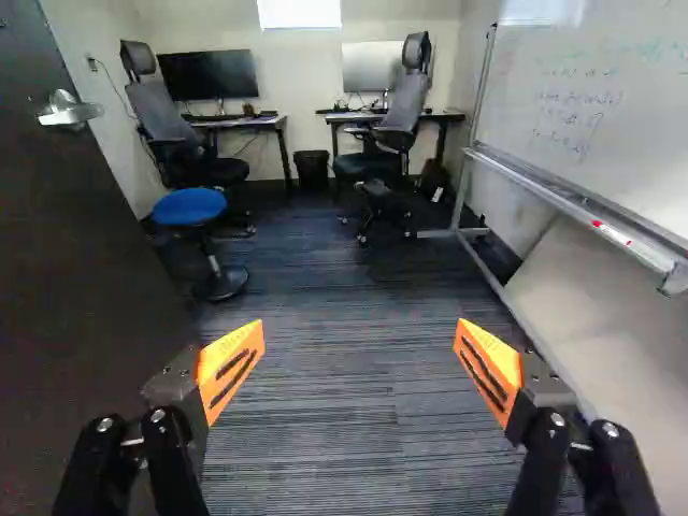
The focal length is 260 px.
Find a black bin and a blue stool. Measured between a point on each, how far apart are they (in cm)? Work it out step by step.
Black bin: pixel (312, 161), depth ≈ 267.5 cm
Blue stool: pixel (187, 210), depth ≈ 117.6 cm
Difference across the image ≈ 91.2 cm
Depth difference = 267.5 - 117.6 = 149.9 cm
Total distance = sqrt(difference across the image^2 + depth difference^2) = sqrt(91.2^2 + 149.9^2) = 175.5 cm
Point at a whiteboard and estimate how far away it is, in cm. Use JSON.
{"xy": [586, 97], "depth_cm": 77.6}
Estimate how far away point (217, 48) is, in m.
2.255
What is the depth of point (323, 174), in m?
2.812
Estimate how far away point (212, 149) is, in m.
2.047
